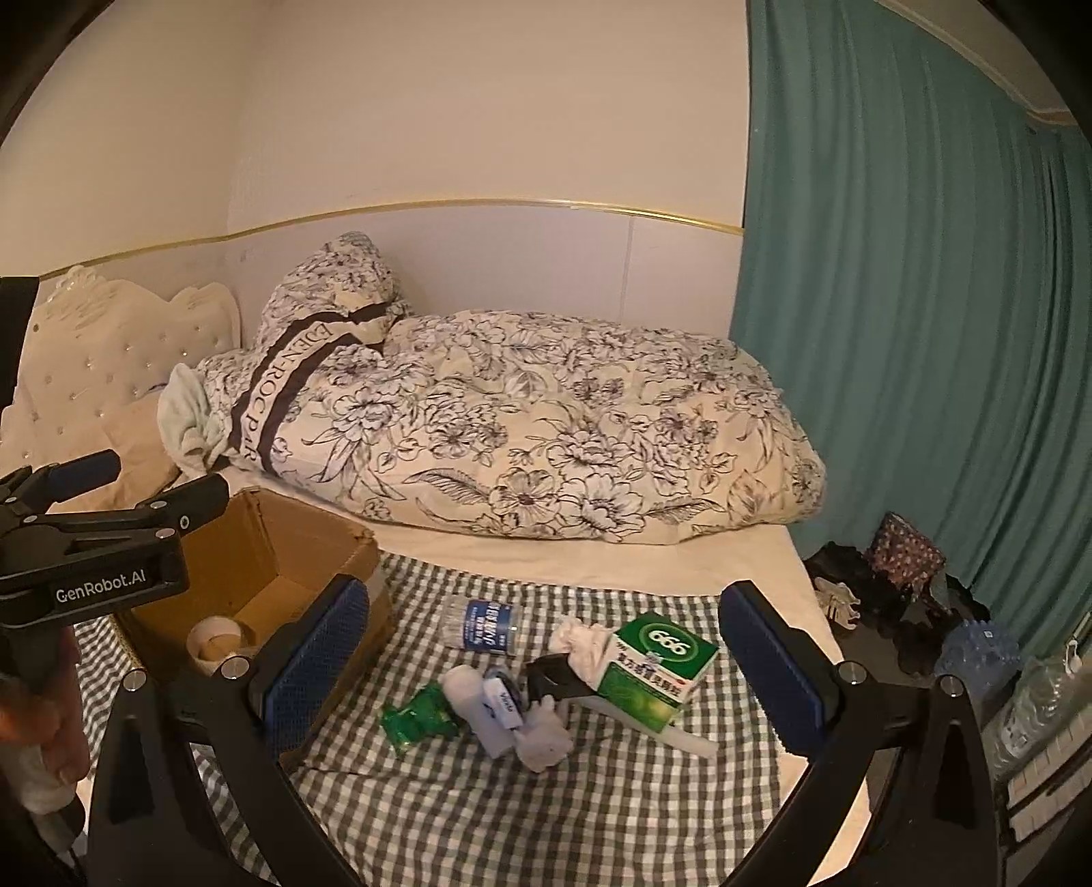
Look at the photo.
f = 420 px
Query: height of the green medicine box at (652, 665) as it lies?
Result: It stands 94mm high.
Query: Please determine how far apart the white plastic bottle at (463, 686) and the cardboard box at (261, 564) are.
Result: Approximately 344mm.
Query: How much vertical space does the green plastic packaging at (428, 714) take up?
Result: It stands 33mm high.
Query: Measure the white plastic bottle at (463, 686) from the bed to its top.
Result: It's 47mm tall.
